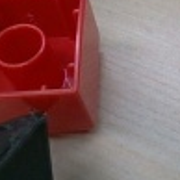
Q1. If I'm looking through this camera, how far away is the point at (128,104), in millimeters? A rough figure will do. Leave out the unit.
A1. 115

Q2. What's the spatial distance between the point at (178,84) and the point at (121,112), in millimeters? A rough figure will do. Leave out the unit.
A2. 18

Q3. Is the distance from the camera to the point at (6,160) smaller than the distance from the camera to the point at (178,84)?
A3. Yes

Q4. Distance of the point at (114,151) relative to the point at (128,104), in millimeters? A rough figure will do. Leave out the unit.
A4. 14

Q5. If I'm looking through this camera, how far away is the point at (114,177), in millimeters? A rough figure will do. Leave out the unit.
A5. 105

